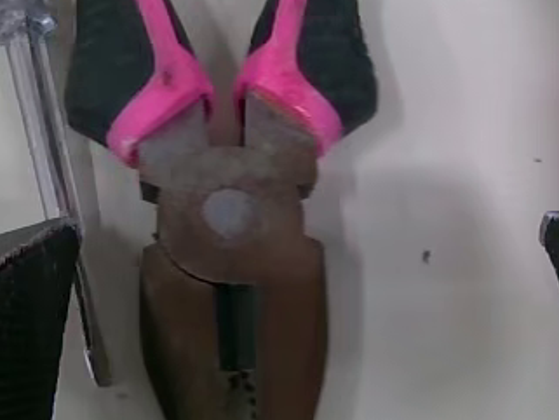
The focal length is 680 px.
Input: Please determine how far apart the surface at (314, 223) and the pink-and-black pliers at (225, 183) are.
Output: 20 millimetres
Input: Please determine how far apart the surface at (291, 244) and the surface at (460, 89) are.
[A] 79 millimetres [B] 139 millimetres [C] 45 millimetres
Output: C
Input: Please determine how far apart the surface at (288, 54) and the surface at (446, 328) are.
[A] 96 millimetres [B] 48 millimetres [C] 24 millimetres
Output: B
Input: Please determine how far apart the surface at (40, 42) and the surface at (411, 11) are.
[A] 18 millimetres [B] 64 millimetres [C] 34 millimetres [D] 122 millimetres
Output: B
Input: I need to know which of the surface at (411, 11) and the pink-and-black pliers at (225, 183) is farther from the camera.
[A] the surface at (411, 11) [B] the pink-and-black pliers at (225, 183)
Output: A
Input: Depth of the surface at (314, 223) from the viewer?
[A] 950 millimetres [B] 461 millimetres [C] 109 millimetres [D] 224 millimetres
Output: C
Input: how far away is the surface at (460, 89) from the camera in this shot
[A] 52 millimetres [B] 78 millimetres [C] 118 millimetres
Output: C
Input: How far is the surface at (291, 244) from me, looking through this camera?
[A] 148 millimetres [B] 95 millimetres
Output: B
